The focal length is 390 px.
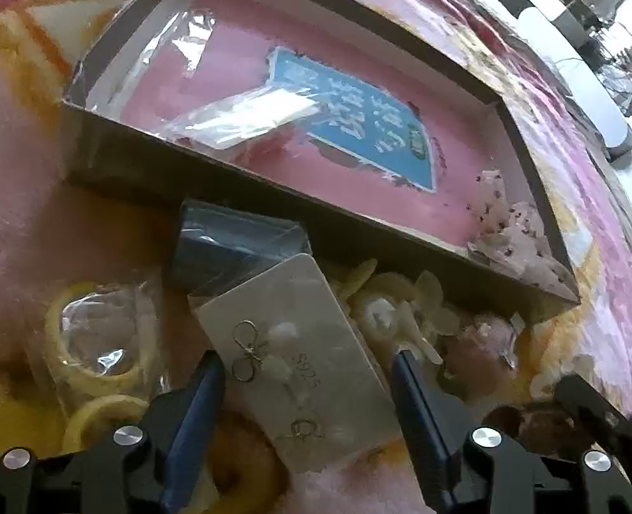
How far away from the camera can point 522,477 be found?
6.0 centimetres

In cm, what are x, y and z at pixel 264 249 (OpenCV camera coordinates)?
(-1.6, -0.3, 12.4)

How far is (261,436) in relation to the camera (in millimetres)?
123

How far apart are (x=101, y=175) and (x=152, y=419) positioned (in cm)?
9.3

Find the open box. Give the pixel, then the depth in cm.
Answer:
[127,158], 12.1 cm

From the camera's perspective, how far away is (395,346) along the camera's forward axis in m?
0.158

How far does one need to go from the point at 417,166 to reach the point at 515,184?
11.4 cm

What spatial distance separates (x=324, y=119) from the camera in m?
0.221

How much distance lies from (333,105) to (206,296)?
0.161 m

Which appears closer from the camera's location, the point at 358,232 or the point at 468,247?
the point at 358,232

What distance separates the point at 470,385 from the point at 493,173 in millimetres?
139

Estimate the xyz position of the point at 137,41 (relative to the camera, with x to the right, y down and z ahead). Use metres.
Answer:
(-0.090, -0.110, 0.164)

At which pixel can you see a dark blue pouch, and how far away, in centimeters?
[237, 242], 12.1 centimeters

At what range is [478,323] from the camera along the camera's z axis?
0.571ft

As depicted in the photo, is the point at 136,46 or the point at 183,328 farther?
the point at 136,46

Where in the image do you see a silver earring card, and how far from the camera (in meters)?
(306, 364), 0.110 meters

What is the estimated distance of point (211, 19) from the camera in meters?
0.223

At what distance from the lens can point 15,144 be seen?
0.123 m

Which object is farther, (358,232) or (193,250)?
(358,232)

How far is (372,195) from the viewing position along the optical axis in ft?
0.697
